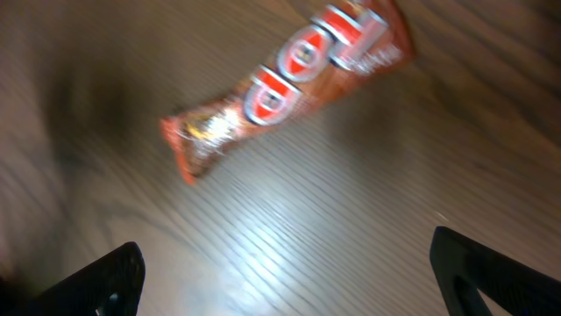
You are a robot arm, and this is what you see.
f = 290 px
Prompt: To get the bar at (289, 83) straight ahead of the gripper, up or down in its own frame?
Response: Up.

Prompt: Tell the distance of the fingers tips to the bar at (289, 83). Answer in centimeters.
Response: ~10.6 cm.

